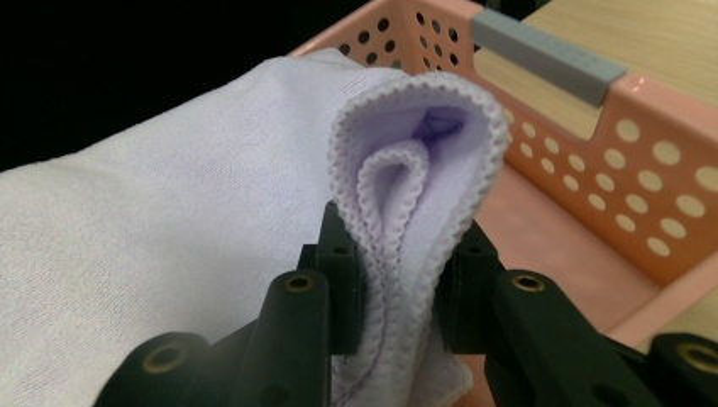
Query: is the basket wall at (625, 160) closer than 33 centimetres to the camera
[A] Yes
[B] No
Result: A
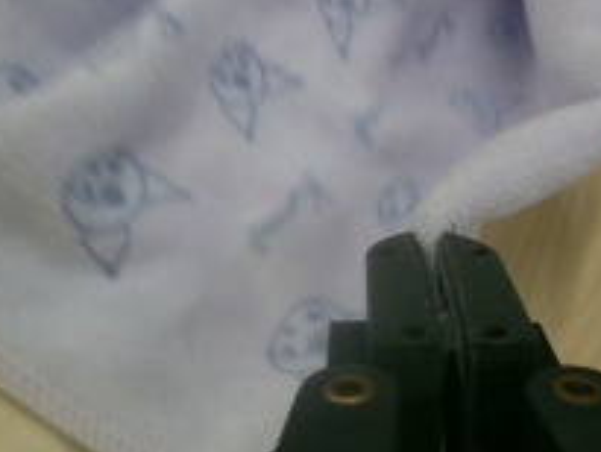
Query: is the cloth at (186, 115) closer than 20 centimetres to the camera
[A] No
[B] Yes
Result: B
